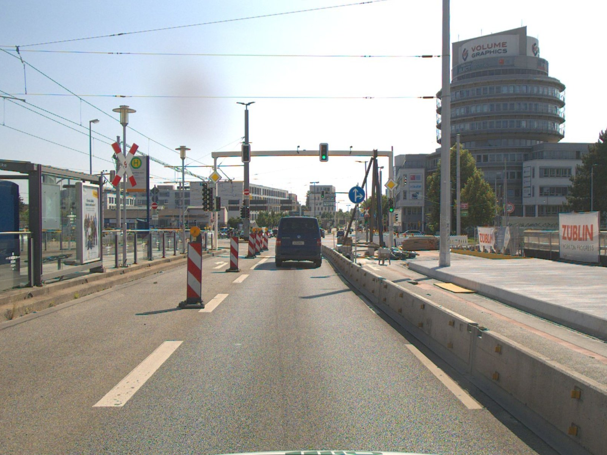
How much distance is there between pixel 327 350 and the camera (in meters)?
7.68

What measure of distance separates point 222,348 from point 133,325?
89.8 inches

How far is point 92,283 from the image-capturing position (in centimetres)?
1429

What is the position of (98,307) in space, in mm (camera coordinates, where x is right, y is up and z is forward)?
(-3819, -1424, 11388)

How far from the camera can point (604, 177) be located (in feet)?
253

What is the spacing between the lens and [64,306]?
445 inches

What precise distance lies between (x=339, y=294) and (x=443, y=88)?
1092cm

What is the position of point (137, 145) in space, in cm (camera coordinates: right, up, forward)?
(-493, 232, 1816)

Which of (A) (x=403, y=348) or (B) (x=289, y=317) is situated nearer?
(A) (x=403, y=348)

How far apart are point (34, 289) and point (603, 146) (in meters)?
81.8

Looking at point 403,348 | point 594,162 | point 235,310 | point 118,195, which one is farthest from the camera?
point 594,162

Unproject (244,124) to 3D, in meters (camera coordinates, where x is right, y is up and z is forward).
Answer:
(-5.82, 9.79, 60.76)

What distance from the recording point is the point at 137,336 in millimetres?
8481

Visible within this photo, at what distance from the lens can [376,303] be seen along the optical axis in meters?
12.4

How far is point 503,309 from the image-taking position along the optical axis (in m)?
12.2

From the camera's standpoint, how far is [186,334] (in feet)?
28.3

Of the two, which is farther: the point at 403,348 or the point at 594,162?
the point at 594,162

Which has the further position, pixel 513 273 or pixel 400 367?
pixel 513 273

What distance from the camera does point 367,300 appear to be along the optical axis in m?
12.9

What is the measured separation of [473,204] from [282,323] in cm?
6955

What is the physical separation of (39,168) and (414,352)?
835 centimetres

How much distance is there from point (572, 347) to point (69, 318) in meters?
7.61

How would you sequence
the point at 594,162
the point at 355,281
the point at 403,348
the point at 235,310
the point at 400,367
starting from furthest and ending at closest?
the point at 594,162 > the point at 355,281 > the point at 235,310 > the point at 403,348 > the point at 400,367
